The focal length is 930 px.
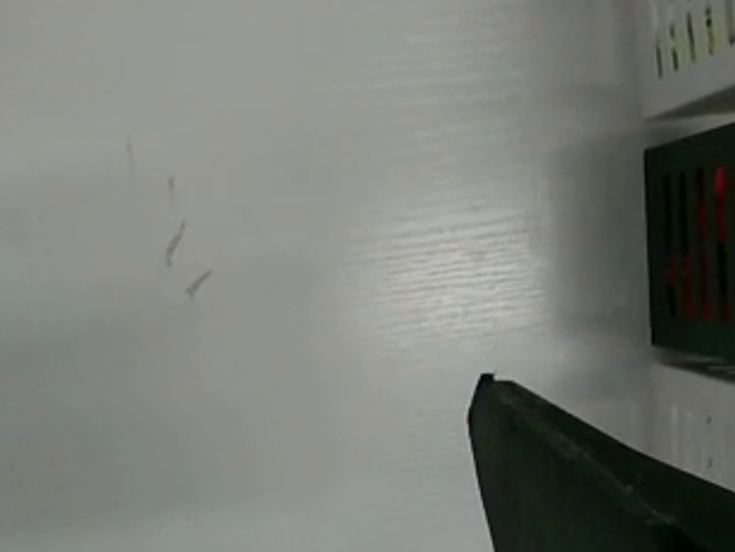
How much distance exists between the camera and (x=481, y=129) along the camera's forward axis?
36.2 cm

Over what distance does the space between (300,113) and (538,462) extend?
9.99 inches

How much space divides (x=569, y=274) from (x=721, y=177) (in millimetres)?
74

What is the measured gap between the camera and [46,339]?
0.345 meters

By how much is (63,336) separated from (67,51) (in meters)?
0.109

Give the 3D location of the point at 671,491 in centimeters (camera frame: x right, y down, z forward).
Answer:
(3.1, 2.2, 10.0)

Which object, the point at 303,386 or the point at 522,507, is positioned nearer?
the point at 522,507

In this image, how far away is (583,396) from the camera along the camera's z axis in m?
0.366

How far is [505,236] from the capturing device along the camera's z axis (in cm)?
36.3

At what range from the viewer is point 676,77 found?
0.334m

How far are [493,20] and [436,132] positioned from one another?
4.7 cm

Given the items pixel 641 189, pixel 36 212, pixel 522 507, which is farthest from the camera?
pixel 641 189

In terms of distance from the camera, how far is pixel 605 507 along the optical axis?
10.0 cm

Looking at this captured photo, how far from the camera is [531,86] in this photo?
0.363 metres

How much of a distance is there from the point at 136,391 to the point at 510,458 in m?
0.242

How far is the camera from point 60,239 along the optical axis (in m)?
0.345

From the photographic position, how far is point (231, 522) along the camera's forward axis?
353 millimetres

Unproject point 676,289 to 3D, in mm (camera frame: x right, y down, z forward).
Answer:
(106, 5, 340)

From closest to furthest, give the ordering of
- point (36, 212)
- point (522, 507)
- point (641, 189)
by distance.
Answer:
1. point (522, 507)
2. point (36, 212)
3. point (641, 189)

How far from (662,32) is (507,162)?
69 millimetres

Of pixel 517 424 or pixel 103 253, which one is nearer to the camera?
pixel 517 424

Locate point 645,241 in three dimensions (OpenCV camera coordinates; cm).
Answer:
(10.3, -1.3, 36.7)
